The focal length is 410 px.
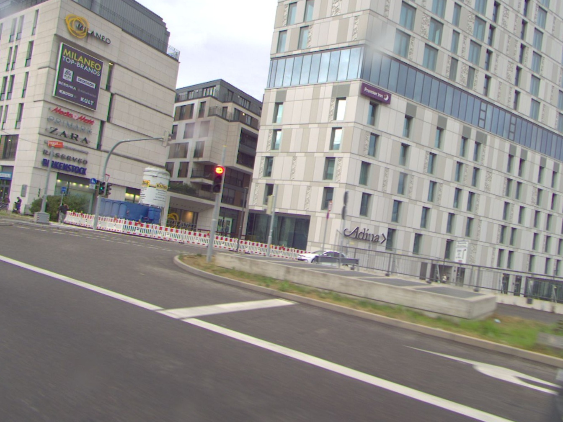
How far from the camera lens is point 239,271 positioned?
12.4 meters

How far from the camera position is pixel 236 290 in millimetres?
9469

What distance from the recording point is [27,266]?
9373 mm

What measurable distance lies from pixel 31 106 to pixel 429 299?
48.0m

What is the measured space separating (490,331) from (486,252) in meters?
45.3

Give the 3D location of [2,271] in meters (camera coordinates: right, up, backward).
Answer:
(-5.25, -1.13, -8.42)

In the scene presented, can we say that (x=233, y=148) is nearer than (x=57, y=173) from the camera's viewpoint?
No

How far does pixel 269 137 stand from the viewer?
45896mm

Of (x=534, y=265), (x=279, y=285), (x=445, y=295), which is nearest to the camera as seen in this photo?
(x=445, y=295)

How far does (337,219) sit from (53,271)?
31.6 meters

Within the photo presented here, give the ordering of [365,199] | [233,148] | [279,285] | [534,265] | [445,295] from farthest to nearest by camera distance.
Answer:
[233,148] → [534,265] → [365,199] → [279,285] → [445,295]

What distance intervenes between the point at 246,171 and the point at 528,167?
130 feet

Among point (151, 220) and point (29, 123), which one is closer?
point (151, 220)

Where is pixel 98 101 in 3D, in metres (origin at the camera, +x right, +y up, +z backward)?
(-19.66, 11.33, -47.80)

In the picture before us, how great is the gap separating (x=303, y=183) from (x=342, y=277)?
32.2 m

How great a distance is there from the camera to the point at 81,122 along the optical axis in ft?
154

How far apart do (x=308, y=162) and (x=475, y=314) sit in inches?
1356

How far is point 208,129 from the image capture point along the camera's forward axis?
63.5m

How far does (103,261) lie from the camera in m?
11.6

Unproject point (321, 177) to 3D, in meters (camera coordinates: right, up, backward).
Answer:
(4.07, 3.19, -40.96)

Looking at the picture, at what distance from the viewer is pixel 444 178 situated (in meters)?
44.6

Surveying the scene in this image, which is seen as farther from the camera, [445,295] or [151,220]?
[151,220]

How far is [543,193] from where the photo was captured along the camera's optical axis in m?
52.6
